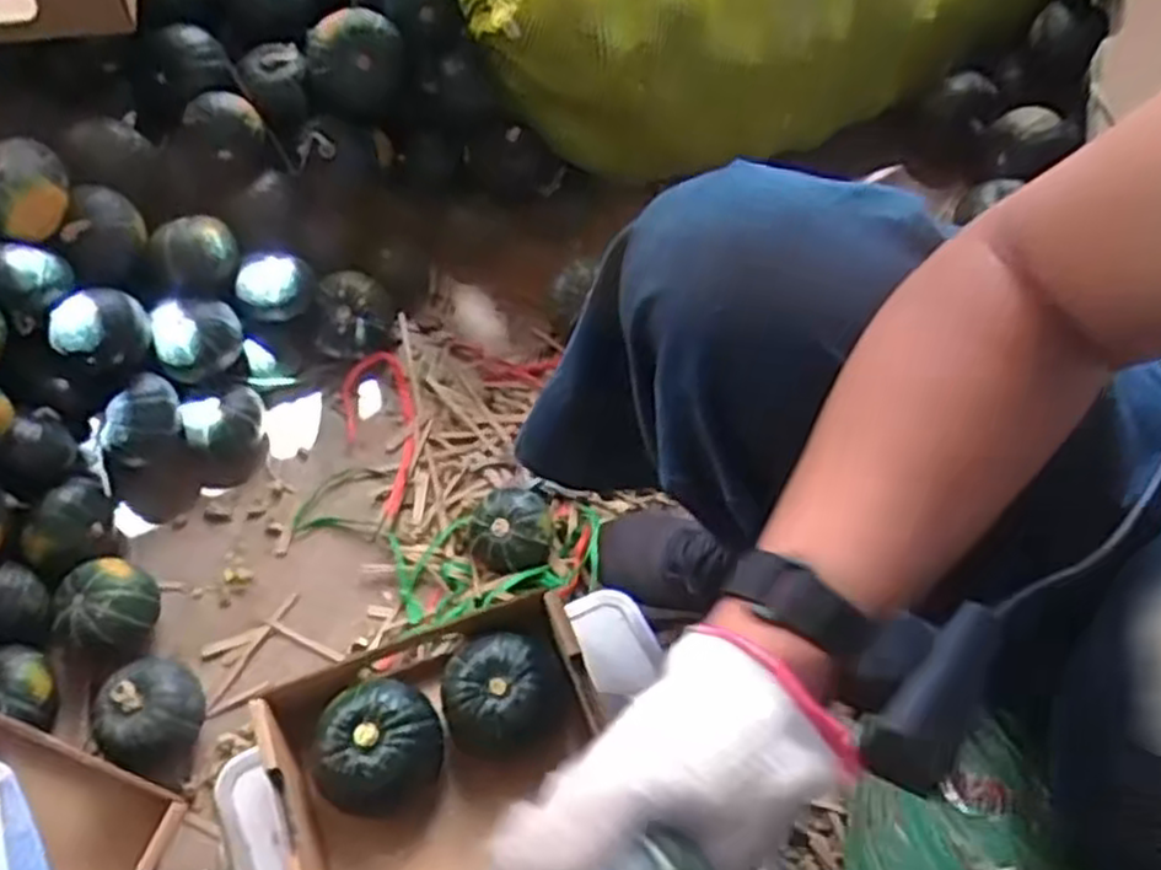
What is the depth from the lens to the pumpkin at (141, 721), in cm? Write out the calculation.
Opposite edges: (171, 657), (129, 773)
Actual size across the view ≈ 9.9 cm
Size in pixels = √((171 - 129)² + (773 - 657)²) = 123 px
Focal length ≈ 910 px
Distance = focal length · actual size / size in pixels = 910 · 9.9 / 123 = 73.2 cm
